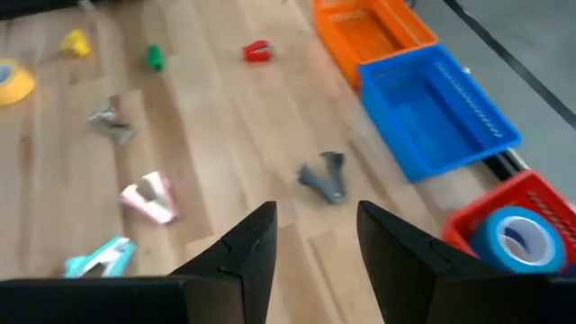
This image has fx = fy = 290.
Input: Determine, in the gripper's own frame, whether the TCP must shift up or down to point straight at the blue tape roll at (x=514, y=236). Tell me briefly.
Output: The gripper should go down.
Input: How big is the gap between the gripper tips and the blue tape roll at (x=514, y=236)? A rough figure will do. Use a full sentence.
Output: The distance from the fingertips to the blue tape roll at (x=514, y=236) is 0.26 meters.
